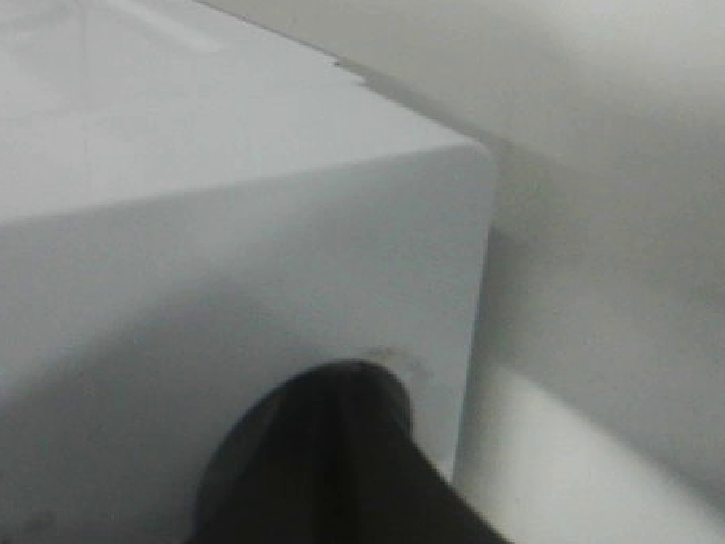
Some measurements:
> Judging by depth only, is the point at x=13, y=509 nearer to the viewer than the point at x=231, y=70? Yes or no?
yes
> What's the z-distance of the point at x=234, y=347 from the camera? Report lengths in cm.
9.3cm
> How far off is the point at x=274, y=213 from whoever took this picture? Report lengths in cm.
8.9cm
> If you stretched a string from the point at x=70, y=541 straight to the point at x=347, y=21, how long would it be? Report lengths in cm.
11.1cm
